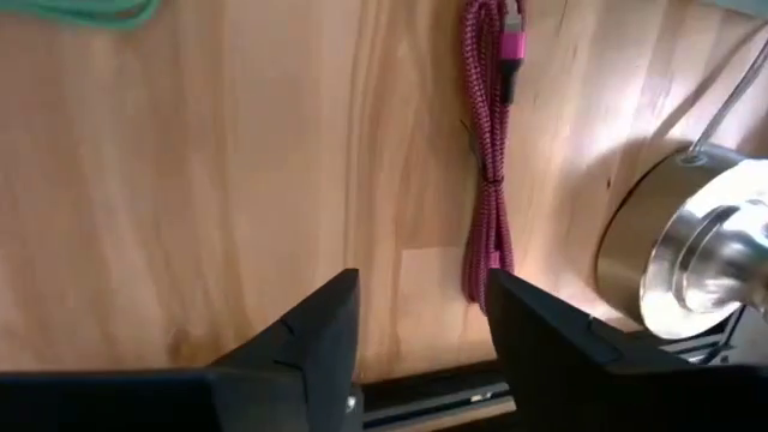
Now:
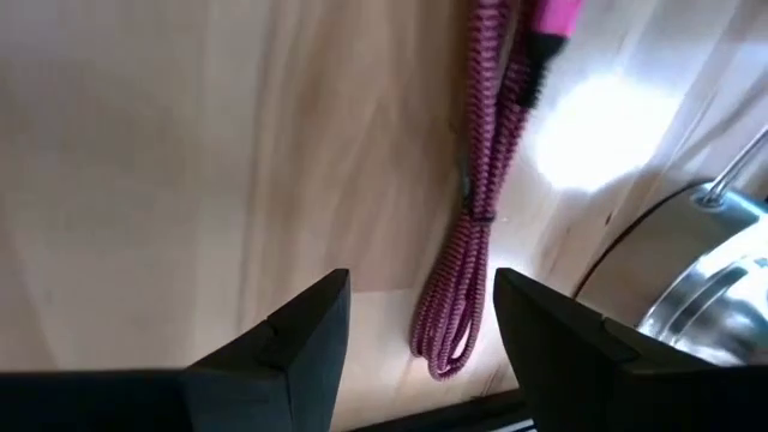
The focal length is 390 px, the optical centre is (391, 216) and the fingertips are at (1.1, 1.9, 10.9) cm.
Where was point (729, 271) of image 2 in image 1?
[721, 210]
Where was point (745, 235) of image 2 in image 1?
[729, 179]
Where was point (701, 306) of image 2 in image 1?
[700, 243]
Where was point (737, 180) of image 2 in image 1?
[713, 137]
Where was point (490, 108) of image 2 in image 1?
[483, 107]
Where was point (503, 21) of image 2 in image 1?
[483, 50]
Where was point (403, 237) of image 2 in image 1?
[445, 204]
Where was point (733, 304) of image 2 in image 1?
[730, 236]
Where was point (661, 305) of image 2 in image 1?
[664, 247]
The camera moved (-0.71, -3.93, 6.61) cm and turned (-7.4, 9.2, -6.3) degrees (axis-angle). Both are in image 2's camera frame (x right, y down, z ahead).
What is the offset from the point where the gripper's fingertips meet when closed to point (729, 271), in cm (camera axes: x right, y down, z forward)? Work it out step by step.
Match in image 1: (721, 210)
Lens distortion: small
Without the rotation = (721, 210) rotated by (7.4, -9.2, 6.3) degrees = (628, 192)
Shift in x = 628 − 729 = -101 px
Pixels from centre = 628 − 391 = 237 px
Depth = (focal length × move right − pixels from centre × move ahead) / shift = (390 × (-0.71) − 237 × 6.61) / (-101) = (-276.9 − 1566.57) / (-101) = -1843.47 / (-101) = 18.3 cm
Right of the camera = (x − centre x) × depth / focal length = (729 − 391) × 18.3 / 390 = 15.9 cm
Down from the camera = (y − centre y) × depth / focal length = (271 − 216) × 18.3 / 390 = 2.6 cm
From the fingertips = (right, down, depth) − fingertips = (15.9, 2.6, 18.3) − (1.1, 1.9, 10.9) = (14.8, 0.7, 7.4) cm
Between the fingers? no
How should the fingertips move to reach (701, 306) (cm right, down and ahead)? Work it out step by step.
Match in image 1: (700, 243)
Lens distortion: small
Without the rotation = (700, 243) rotated by (7.4, -9.2, 6.3) degrees = (606, 219)
Shift in x = 606 − 701 = -95 px
Pixels from centre = 606 − 391 = 215 px
Depth = (focal length × move right − pixels from centre × move ahead) / shift = (390 × (-0.71) − 215 × 6.61) / (-95) = (-276.9 − 1421.15) / (-95) = -1698.05 / (-95) = 17.9 cm
Right of the camera ≈ 14.4 cm
Down from the camera ≈ 4.2 cm
From the fingertips = (right, down, depth) − fingertips = (14.4, 4.2, 17.9) − (1.1, 1.9, 10.9) = (13.3, 2.3, 7.0) cm
Between the fingers? no
